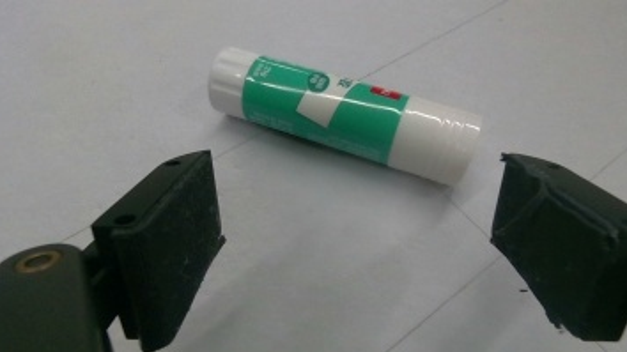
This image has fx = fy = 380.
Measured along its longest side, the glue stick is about 9 cm.
